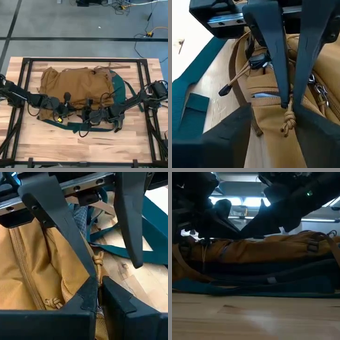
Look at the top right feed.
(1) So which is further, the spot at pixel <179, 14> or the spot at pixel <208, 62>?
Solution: The spot at pixel <179, 14>.
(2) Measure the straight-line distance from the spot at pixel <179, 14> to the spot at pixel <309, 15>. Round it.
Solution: 0.29 m.
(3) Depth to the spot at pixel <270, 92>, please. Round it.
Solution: 0.13 m.
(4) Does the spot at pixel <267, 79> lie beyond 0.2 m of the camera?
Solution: No.
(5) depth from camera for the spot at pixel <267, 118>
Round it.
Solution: 0.13 m.
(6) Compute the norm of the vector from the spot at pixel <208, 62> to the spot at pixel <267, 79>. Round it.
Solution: 0.14 m.
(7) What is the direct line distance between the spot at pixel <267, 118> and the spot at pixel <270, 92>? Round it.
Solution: 0.02 m.
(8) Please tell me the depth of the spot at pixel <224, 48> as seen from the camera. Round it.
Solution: 0.28 m.
